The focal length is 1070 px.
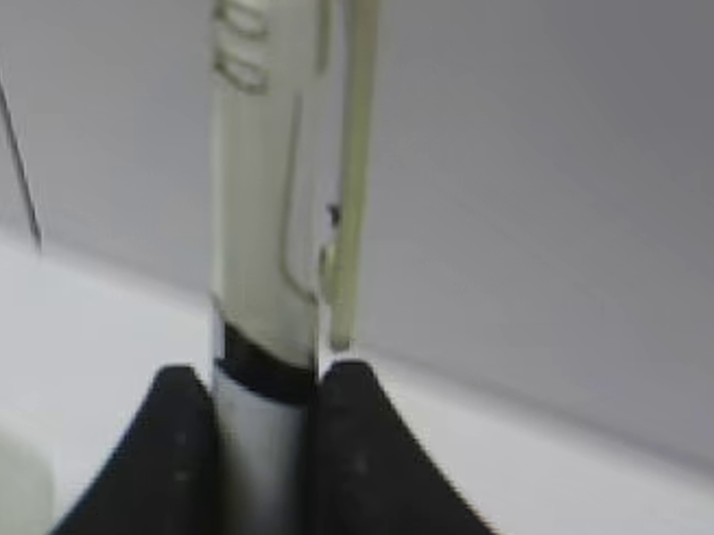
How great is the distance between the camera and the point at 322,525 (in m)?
0.11

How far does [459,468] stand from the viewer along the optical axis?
1.374 ft

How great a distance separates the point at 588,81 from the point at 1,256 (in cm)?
27.9

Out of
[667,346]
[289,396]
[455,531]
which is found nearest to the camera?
[455,531]

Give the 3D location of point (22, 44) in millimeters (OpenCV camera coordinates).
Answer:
(-154, -103, 484)

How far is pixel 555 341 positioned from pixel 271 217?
15.11 inches

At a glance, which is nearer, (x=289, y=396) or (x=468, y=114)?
(x=289, y=396)

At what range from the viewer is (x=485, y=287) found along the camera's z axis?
473mm

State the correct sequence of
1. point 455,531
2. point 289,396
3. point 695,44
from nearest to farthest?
point 455,531 → point 289,396 → point 695,44

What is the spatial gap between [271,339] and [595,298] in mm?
366

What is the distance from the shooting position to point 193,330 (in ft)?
1.52

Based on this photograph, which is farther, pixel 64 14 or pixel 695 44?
pixel 64 14

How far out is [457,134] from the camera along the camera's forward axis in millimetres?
432

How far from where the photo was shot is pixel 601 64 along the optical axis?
0.39m

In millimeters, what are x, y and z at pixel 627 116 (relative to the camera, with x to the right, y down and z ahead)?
(98, -55, 396)

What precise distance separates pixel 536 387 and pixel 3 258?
0.828ft

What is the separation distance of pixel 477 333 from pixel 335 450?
1.281 ft

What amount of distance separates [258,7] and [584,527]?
1.116 ft

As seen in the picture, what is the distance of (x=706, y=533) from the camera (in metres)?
0.40

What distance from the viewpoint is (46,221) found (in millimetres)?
525

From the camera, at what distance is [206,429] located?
103 millimetres

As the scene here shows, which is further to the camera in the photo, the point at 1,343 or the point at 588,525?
the point at 1,343

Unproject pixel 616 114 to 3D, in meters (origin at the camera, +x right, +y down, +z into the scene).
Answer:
(0.094, -0.056, 0.397)
